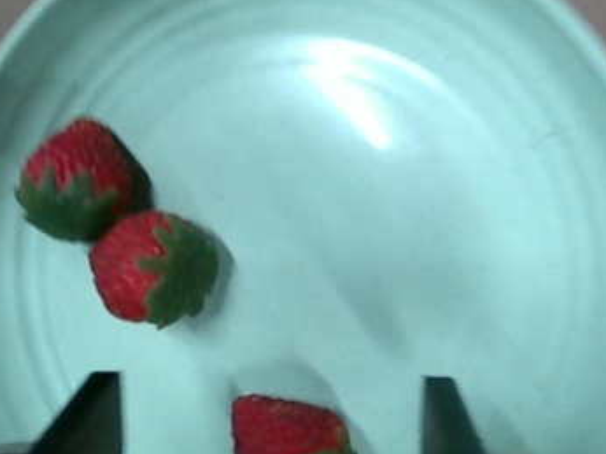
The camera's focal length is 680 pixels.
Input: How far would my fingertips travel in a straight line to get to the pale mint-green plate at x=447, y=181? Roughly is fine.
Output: About 78 mm.
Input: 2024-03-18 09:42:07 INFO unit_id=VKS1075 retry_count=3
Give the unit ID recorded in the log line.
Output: The unit ID is VKS1075
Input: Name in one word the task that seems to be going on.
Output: Grasping
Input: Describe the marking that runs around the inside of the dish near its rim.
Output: Faint concentric rings run around the inside of the dish near its rim.
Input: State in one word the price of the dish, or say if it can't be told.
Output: Unknown
